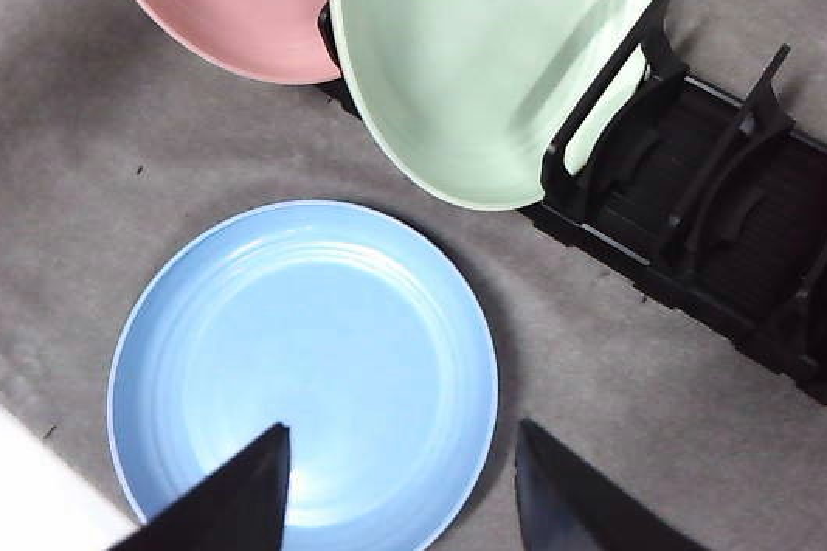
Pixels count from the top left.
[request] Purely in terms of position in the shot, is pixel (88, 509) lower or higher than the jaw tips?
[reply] lower
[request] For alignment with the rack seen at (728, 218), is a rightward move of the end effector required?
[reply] yes
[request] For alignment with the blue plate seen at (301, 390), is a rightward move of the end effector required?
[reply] no
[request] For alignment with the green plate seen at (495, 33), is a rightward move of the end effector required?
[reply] yes
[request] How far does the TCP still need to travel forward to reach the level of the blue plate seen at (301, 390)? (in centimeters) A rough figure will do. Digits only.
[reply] 22
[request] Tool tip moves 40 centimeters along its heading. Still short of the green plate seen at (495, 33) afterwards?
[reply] no
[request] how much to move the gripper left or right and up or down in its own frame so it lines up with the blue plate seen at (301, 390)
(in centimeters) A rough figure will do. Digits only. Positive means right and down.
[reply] [-5, 12]
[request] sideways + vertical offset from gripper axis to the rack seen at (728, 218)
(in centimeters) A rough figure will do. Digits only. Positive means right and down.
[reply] [17, 3]
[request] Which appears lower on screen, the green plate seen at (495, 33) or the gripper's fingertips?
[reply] the gripper's fingertips
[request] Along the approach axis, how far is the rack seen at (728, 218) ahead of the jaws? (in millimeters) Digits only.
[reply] 244
